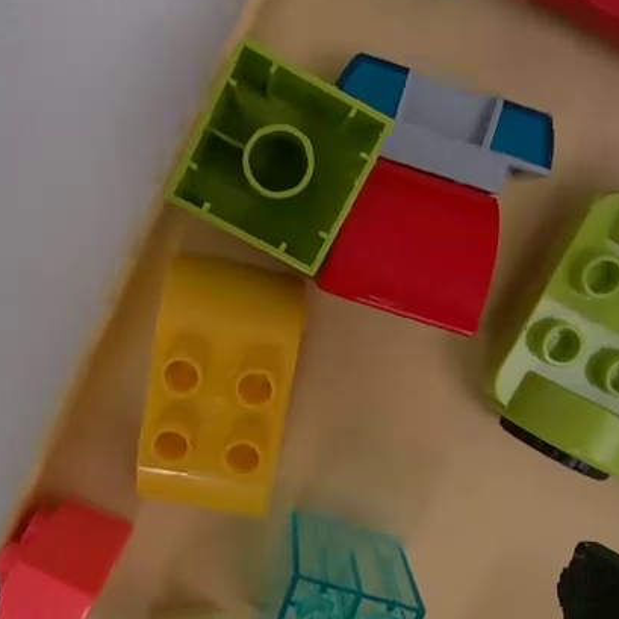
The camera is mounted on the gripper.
Q1. Is the yellow curved block at (214, 368) at a distance of at most 0.02 meters from the gripper's fingertips, in a straight line?
A1. No

Q2. To bring the red block at (58, 598) to the open green block at (280, 158), should the robot move it toward the left or the right side of the image?
A2. Right

Q3. From what you can see on screen, is the open green block at (280, 158) up or down from the yellow curved block at (214, 368)?
A3. Up

Q4. Which way does the yellow curved block at (214, 368) have to go in the picture to reach the red block at (58, 598)? Up or down?
A4. Down

Q5. Suppose the gripper extends 0.033 meters forward. Do the fingertips end up beyond the point level with the open green block at (280, 158)?
A5. No

